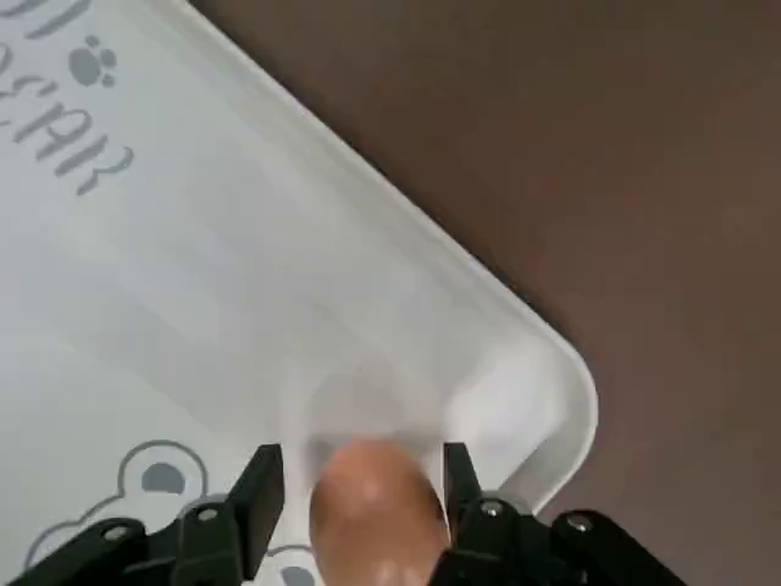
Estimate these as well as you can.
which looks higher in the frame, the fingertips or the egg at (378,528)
the fingertips
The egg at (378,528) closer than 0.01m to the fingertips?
no
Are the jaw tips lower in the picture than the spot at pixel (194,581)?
no
